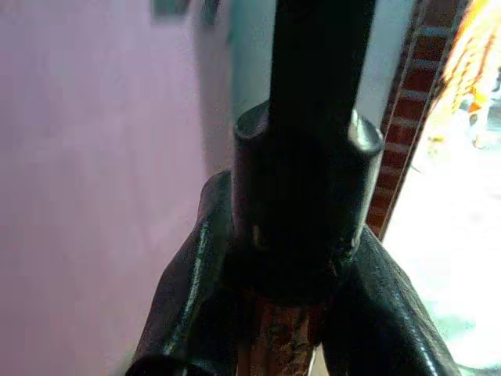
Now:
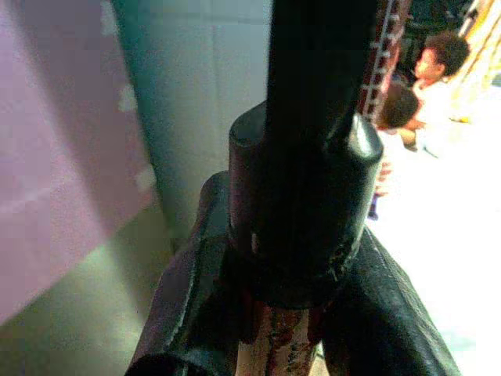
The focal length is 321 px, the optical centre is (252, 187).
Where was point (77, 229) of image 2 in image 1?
hidden
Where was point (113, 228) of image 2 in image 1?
hidden
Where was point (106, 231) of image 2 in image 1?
hidden
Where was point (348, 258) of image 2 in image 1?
on the gripper
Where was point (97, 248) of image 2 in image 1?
hidden
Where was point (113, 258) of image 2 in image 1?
hidden
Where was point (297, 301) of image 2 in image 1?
on the gripper
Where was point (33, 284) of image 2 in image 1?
hidden
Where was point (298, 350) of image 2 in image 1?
on the gripper
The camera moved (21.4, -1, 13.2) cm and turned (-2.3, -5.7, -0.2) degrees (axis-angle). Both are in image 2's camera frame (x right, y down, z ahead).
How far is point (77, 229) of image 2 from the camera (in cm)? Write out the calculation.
Match in image 1: hidden, so can't triangulate
Estimated depth ~ 43.2 cm
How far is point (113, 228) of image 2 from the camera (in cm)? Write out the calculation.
Match in image 1: hidden, so can't triangulate
Estimated depth ~ 49.4 cm
